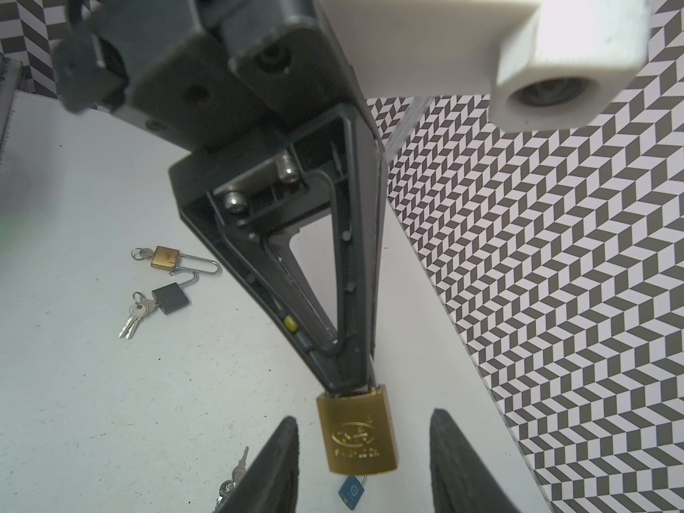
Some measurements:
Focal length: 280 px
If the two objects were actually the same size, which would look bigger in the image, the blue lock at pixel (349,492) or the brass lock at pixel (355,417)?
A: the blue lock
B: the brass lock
B: the brass lock
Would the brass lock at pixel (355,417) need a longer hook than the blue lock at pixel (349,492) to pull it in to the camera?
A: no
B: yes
A: no
